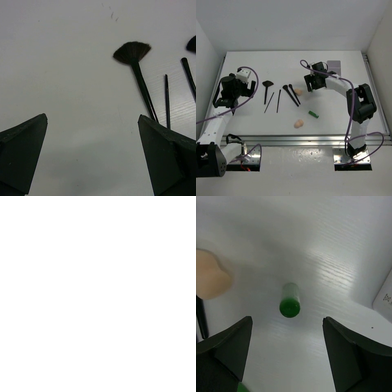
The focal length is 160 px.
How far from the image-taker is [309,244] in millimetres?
184

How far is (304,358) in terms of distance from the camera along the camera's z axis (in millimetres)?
223

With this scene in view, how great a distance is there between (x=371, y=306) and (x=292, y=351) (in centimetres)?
11.9

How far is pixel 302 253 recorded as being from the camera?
0.19m

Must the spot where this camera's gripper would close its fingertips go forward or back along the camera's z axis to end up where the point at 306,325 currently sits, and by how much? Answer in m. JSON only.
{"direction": "forward", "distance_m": 0.062}

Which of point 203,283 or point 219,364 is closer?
point 219,364

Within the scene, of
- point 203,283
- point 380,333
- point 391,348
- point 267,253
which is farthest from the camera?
point 380,333

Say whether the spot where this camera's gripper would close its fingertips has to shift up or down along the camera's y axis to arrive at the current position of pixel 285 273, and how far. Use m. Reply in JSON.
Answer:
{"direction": "up", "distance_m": 0.047}

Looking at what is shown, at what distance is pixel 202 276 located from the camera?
16.3cm

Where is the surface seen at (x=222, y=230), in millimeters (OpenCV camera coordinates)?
(-81, -72, 179)

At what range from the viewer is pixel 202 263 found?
0.539ft

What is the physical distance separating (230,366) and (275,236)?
14.1 centimetres

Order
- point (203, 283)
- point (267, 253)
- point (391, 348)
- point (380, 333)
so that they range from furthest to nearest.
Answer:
1. point (380, 333)
2. point (267, 253)
3. point (203, 283)
4. point (391, 348)

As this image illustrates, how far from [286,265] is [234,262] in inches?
2.44

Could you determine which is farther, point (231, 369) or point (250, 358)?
point (250, 358)

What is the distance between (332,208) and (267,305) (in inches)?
5.25

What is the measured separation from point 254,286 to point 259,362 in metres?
0.11

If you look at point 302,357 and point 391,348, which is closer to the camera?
point 391,348

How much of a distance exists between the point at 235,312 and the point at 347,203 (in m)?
0.18

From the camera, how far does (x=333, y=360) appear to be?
0.11m

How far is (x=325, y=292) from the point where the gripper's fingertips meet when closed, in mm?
72

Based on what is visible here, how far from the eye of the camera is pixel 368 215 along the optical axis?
0.18 meters

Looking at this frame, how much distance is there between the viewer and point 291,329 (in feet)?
0.69

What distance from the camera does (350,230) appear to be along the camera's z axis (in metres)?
0.18

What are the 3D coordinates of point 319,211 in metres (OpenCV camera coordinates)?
(0.028, -0.090, 0.175)

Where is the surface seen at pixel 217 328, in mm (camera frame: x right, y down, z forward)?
(-102, 47, 210)

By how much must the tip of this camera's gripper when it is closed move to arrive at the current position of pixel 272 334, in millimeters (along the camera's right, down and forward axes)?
(-22, 30, 64)
